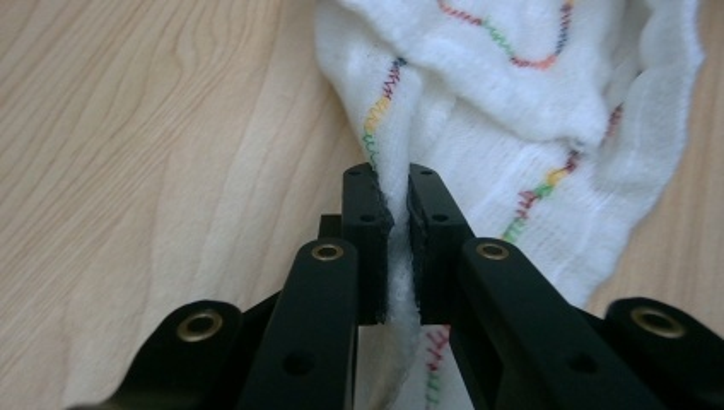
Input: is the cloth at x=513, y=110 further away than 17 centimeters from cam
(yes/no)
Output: No.
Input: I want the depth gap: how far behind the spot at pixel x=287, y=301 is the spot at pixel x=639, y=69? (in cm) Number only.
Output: 6.5
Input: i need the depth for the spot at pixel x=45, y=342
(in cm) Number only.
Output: 10.7
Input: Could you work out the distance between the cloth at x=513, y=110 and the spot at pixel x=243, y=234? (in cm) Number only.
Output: 9.5
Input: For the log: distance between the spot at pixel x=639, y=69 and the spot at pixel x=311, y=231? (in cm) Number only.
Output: 12.4
